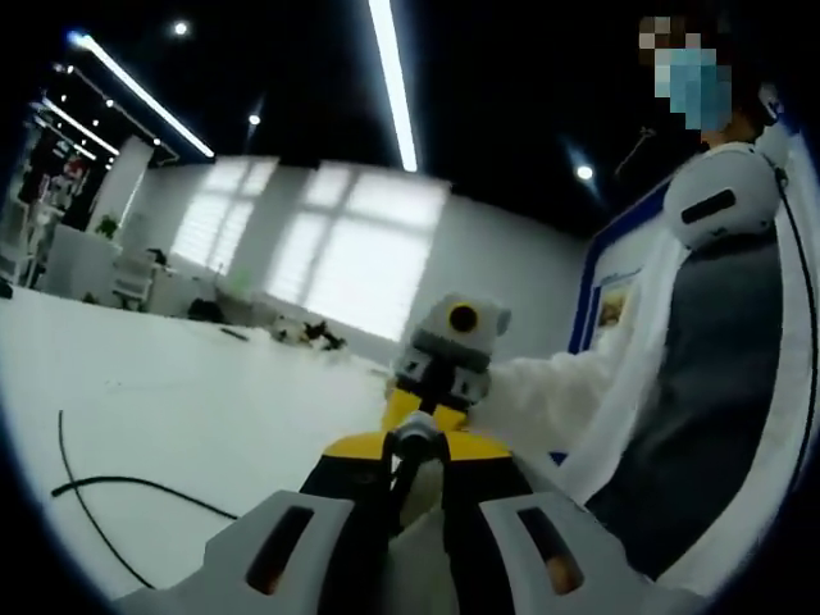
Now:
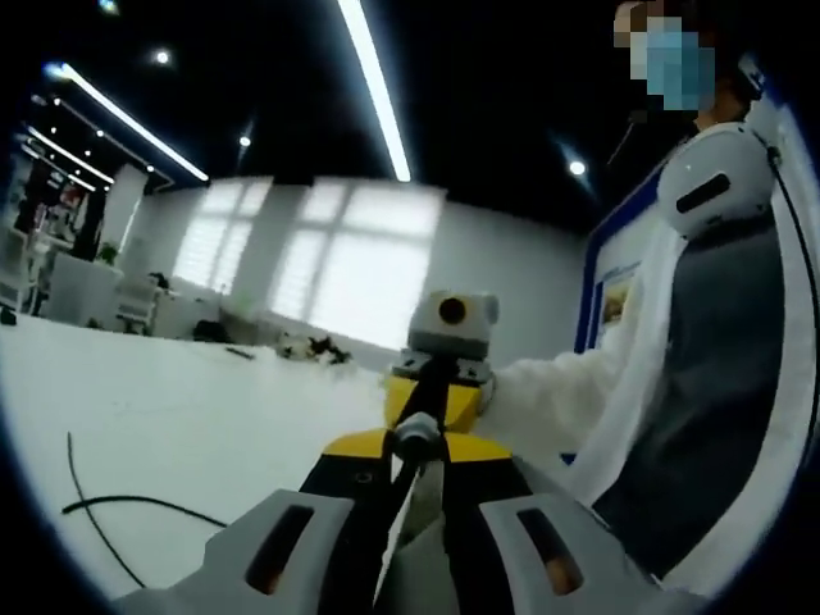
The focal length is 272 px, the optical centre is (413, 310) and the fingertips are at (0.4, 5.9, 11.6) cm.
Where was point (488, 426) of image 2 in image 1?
[483, 420]
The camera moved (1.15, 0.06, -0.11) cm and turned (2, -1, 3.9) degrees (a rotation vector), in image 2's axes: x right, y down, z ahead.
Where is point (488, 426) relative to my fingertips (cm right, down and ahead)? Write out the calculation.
Same point in image 1: (483, 420)
Lens distortion: small
With the camera's turn undone = (483, 420) rotated by (-2, 1, -3.9) degrees = (497, 426)
Disparity in x = 497 - 488 = 9 px, too small to triangulate
Depth ≈ 32.6 cm
Right of the camera ≈ 9.9 cm
Down from the camera ≈ 15.2 cm
From the fingertips = (right, down, depth) - fingertips = (9.9, 15.2, 32.6) - (0.4, 5.9, 11.6) = (9.5, 9.3, 21.0) cm
Is that point where the fingertips would close? no
